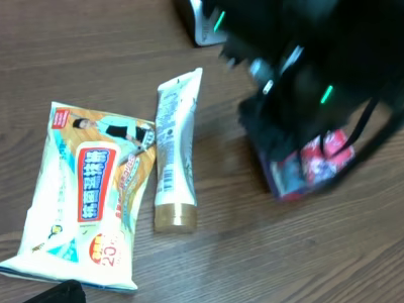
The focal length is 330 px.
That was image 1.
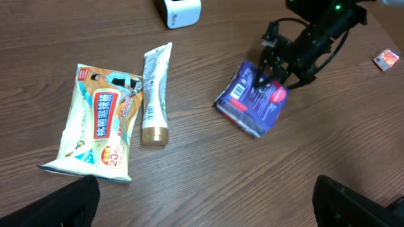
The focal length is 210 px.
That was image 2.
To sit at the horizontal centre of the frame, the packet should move right.
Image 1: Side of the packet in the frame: left.
